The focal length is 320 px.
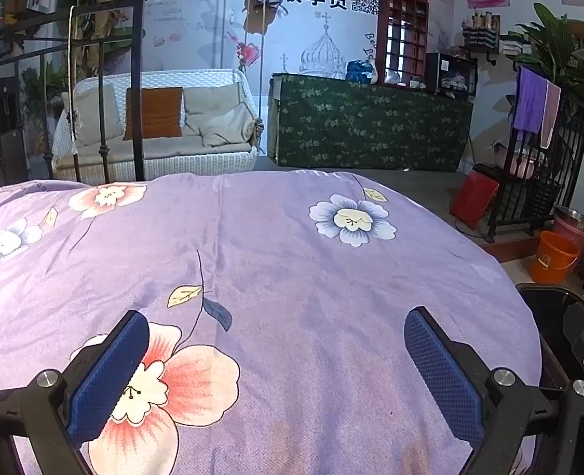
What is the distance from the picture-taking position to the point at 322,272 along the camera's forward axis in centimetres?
39.6

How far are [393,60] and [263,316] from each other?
10.056ft

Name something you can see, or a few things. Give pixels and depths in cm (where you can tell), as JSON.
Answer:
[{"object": "bin", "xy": [552, 304]}, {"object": "purple flowered bedspread", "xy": [277, 247], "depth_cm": 44.4}]

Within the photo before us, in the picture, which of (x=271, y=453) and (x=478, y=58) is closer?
(x=271, y=453)

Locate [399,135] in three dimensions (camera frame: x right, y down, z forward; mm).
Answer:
(939, -868, 2561)

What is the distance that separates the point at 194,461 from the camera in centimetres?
16.9

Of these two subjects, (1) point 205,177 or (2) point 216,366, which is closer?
(2) point 216,366

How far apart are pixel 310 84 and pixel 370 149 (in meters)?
0.74

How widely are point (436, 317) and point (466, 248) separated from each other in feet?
0.60

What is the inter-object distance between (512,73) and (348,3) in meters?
1.62

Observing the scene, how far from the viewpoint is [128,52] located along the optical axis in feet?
6.84

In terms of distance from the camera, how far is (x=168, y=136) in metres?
1.75

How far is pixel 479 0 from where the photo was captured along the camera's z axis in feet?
6.92

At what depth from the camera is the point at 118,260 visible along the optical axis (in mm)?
376

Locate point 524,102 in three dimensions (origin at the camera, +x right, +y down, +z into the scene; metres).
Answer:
(1.187, -0.660, 1.187)

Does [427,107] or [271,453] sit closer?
[271,453]

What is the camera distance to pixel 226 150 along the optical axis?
59.30 inches

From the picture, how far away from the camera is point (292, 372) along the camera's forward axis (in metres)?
0.25
